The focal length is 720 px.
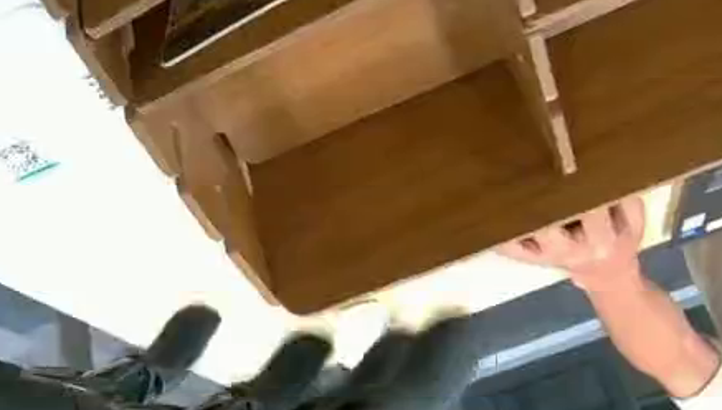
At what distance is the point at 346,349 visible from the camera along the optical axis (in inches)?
25.20

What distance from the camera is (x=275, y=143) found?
26.8 centimetres

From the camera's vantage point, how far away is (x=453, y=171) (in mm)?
242

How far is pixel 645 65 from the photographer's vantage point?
0.753ft

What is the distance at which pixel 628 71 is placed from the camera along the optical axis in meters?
0.231

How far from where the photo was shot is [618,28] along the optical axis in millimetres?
239
